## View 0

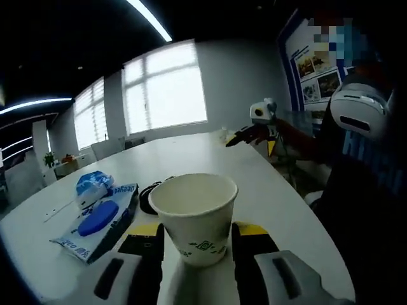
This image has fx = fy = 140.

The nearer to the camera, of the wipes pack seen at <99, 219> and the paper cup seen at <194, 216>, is the paper cup.
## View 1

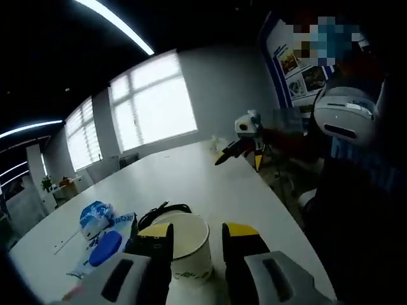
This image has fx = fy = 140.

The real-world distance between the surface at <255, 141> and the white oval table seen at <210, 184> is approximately 19.7 cm.
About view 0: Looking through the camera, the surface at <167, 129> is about 244.1 cm away.
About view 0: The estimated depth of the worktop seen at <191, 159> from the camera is 54.8 cm.
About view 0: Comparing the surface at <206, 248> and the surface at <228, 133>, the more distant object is the surface at <228, 133>.
